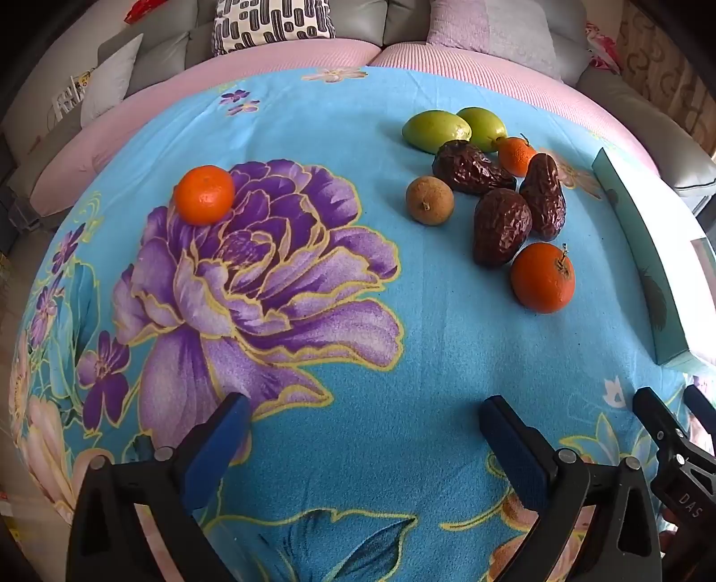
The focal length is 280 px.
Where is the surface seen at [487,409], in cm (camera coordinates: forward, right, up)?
(9.3, 4.8, -3.6)

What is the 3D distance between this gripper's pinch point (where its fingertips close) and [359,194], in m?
0.107

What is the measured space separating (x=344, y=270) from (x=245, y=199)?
8.5cm

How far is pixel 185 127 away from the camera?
0.208 meters

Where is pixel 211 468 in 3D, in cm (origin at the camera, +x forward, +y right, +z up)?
(6.7, -4.8, -4.8)

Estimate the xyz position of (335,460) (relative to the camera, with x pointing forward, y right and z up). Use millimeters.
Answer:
(93, -10, -54)

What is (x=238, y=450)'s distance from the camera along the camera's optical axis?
0.093m

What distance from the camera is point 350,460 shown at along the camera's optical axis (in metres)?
0.093

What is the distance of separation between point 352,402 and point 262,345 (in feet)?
0.149

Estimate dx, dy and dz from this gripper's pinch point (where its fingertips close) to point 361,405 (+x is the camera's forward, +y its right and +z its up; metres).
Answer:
(-0.028, 0.000, 0.000)

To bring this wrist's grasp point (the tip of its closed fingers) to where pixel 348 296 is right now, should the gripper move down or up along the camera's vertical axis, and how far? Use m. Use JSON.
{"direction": "up", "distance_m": 0.044}

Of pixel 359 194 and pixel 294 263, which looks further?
pixel 359 194

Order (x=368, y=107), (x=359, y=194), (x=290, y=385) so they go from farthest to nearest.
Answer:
(x=368, y=107), (x=359, y=194), (x=290, y=385)

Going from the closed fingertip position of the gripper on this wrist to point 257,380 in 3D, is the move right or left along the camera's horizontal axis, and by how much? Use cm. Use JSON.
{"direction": "left", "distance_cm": 4.3}

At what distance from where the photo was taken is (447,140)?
0.159 metres

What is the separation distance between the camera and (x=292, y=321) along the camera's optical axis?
0.117 m

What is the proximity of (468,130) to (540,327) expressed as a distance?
148mm

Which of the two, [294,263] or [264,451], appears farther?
[294,263]

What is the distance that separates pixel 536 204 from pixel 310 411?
0.154m

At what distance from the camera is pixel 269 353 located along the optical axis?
11.1 cm

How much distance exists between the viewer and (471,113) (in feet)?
0.550

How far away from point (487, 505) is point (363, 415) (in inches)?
2.58

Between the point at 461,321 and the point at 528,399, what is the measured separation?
0.048 m

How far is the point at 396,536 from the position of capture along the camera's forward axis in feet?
0.259

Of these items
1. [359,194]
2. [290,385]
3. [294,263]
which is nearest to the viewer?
[290,385]

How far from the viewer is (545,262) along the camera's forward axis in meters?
0.105

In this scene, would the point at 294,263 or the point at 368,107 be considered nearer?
the point at 294,263
